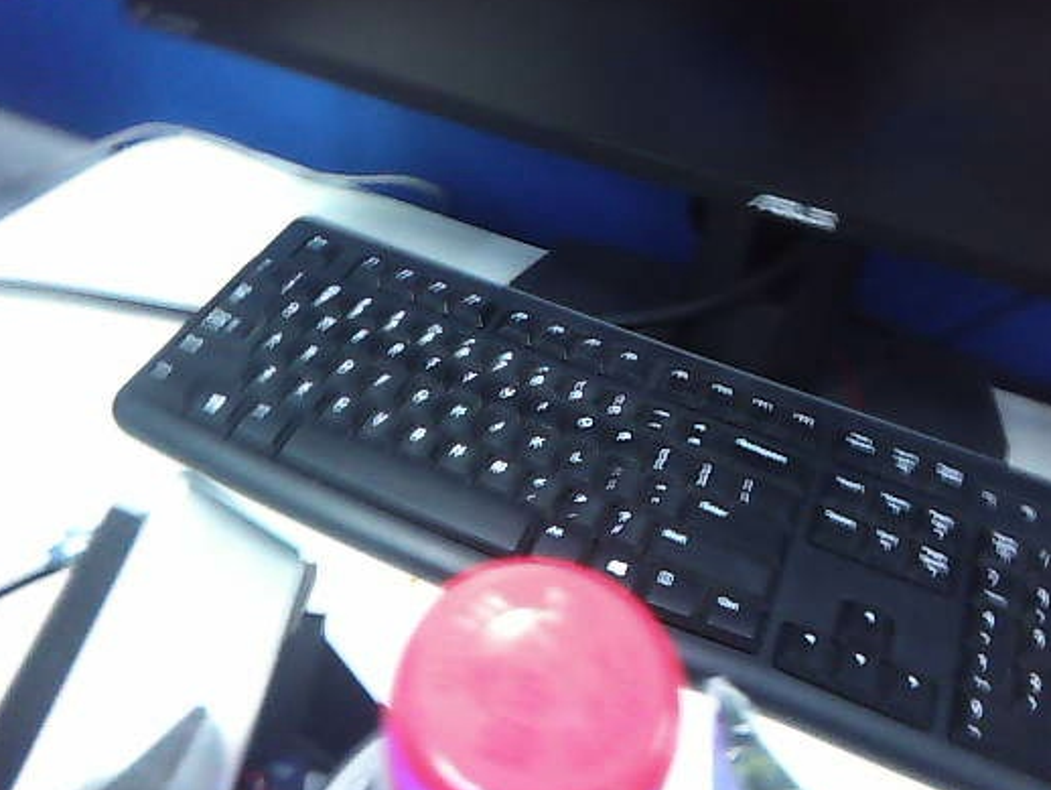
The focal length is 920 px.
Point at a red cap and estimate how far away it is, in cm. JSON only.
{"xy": [534, 693], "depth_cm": 8.9}
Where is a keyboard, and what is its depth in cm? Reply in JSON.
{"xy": [703, 482], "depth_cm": 39.2}
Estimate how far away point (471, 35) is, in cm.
36.2
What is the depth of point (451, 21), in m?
0.361
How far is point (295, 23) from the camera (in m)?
0.390
